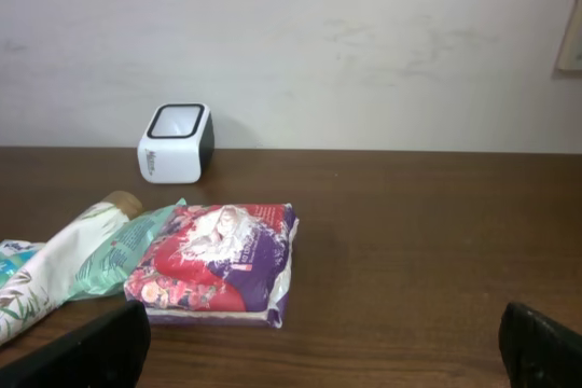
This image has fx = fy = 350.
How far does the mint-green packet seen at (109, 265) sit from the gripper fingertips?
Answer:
About 0.276 metres.
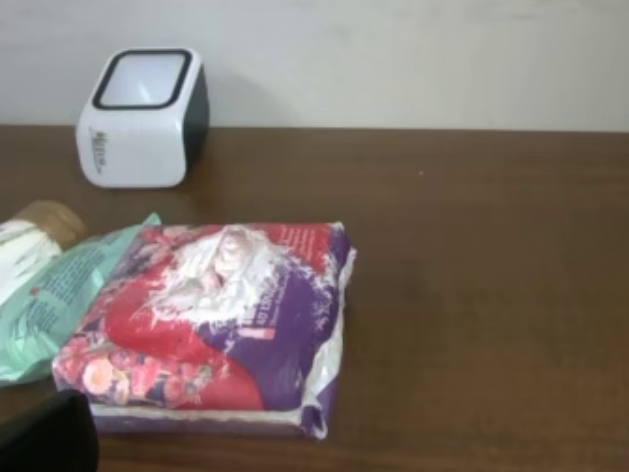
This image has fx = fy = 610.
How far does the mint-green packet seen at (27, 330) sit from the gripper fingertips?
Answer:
About 0.276 metres.
